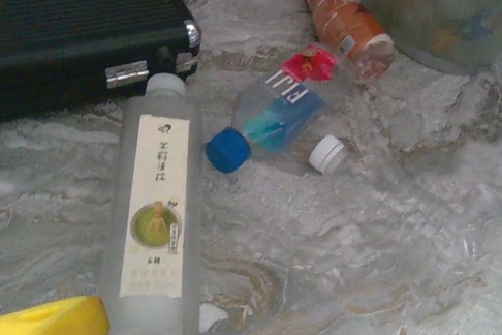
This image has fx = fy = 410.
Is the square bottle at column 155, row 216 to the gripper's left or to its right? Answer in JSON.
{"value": "left"}
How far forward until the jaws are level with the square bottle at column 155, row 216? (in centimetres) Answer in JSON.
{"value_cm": 13.9}
